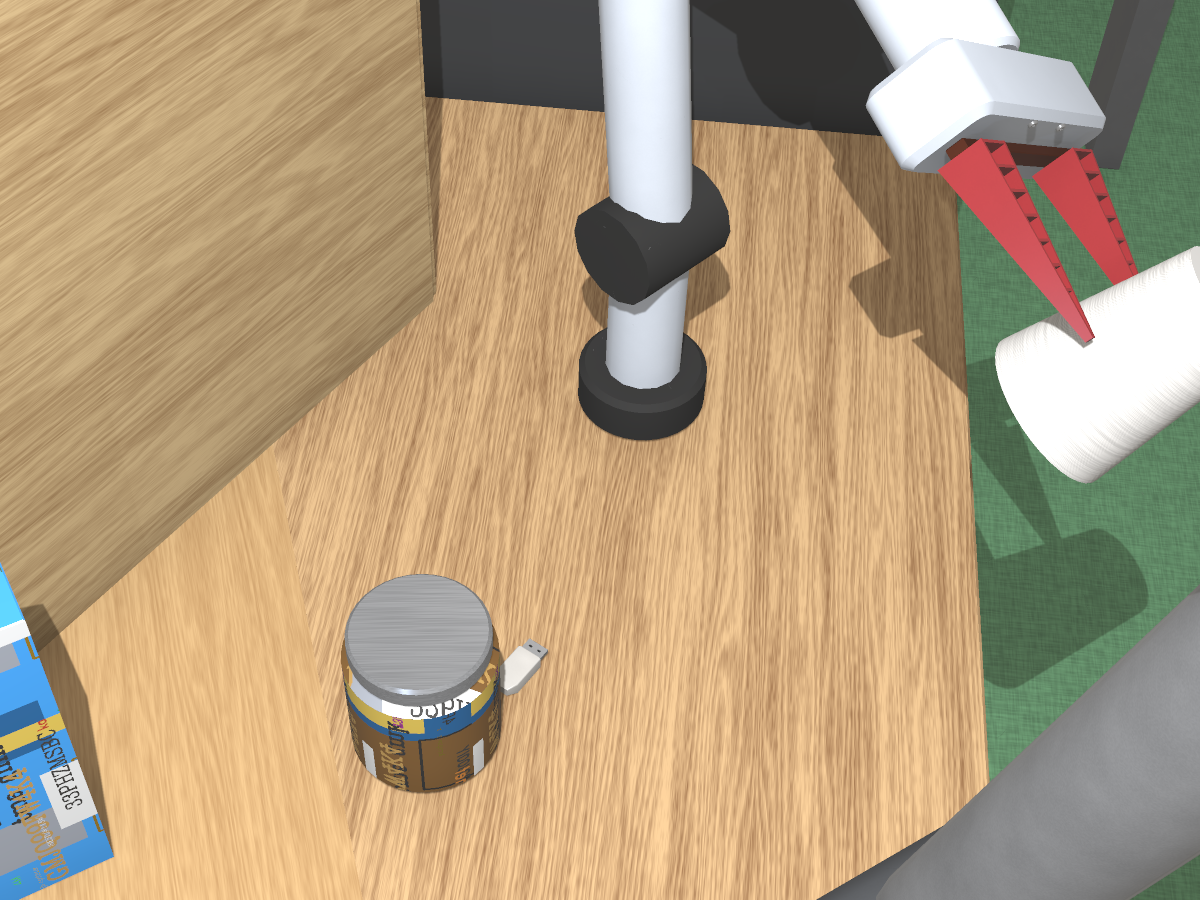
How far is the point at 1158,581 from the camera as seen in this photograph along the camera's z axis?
6.692 ft

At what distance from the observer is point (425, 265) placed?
1.212 m

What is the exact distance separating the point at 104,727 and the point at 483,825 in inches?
9.06

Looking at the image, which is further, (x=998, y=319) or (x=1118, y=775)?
(x=998, y=319)

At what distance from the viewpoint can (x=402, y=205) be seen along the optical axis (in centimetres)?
115.0

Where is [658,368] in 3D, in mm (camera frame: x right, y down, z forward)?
(38, -53, 1134)

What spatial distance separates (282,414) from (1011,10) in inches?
78.40

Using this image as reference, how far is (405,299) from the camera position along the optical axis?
121.0 cm

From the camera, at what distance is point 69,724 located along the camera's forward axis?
100.5 cm

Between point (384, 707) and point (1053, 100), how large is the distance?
0.462 meters

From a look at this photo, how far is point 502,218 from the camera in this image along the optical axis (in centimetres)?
130.6

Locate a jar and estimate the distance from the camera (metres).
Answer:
[422, 682], 0.910 metres

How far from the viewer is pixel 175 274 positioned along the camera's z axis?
3.215 feet

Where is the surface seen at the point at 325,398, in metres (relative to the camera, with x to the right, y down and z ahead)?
(-0.187, -0.035, 1.180)

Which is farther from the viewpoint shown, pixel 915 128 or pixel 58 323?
pixel 58 323

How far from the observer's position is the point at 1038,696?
1.928 meters

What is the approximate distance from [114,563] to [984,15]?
0.601 m

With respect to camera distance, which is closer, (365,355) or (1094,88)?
(365,355)
